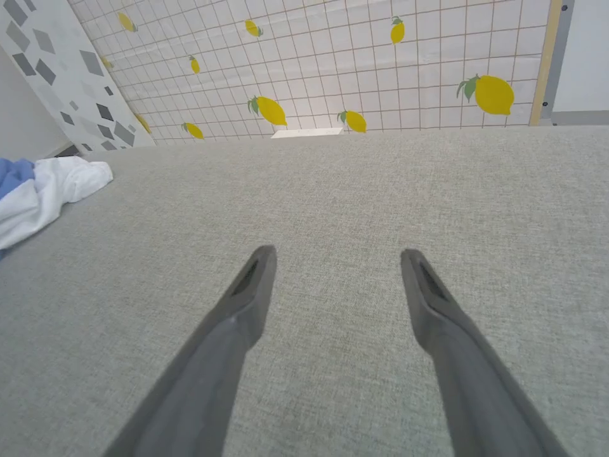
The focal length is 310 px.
(1) Depth to pixel 533,110, please. Answer in cm. Leave out the unit.
Solution: 64.4
(2) What's the depth of pixel 288,89 in this frame in cm? Leave out the unit.
Solution: 86.8
(3) In this picture, how far from the camera is pixel 106,350 in cm? Leave out the unit.
Solution: 18.1
